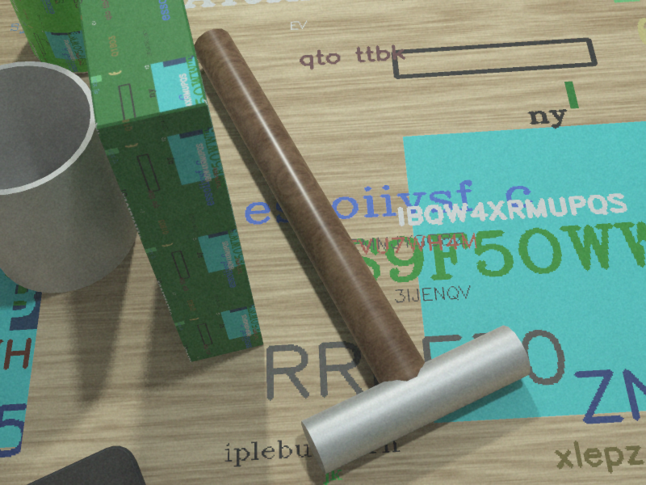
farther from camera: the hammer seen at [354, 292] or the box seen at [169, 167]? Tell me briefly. The hammer sits farther back.
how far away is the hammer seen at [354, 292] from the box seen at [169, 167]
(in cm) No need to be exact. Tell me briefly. The distance is about 15 centimeters.
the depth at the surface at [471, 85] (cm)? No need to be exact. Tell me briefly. 57 centimeters from the camera.
